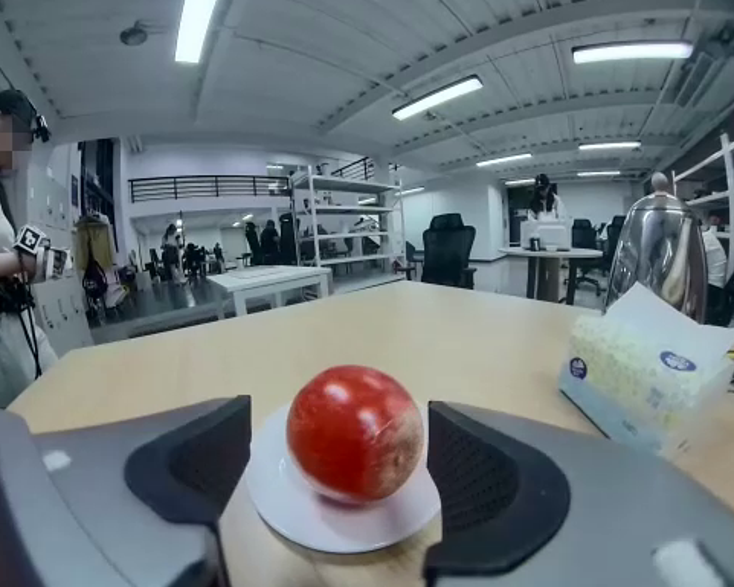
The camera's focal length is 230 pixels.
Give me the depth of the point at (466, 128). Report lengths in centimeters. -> About 341.2 centimeters.
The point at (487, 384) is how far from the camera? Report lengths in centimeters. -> It's 23.3 centimeters away.
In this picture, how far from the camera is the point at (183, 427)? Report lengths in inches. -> 2.2 inches, roughly.
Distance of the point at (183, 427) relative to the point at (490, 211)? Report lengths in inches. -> It's about 238.2 inches.
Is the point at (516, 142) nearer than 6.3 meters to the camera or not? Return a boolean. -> True
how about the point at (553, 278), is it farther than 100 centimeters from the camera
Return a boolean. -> True
